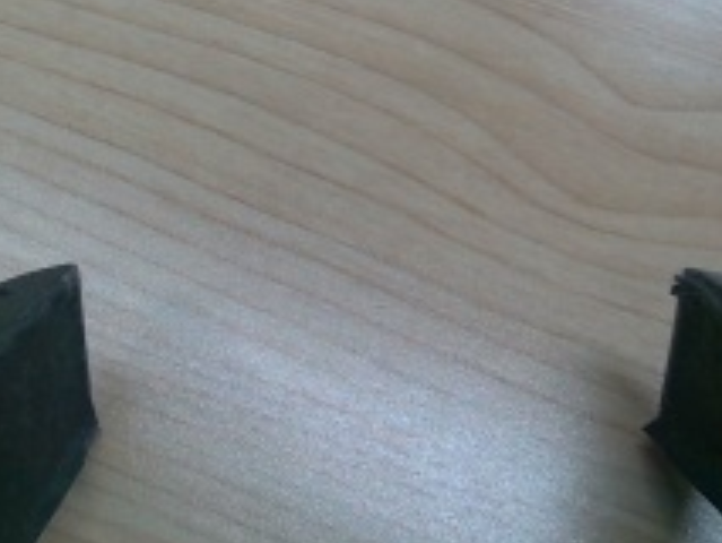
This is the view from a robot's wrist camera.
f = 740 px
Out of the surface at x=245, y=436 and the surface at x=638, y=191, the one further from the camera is the surface at x=638, y=191.
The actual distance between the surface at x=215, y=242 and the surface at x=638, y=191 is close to 7.0 centimeters.
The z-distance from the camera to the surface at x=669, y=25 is 14.4 centimeters.
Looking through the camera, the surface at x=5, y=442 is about 6.8 centimeters away.
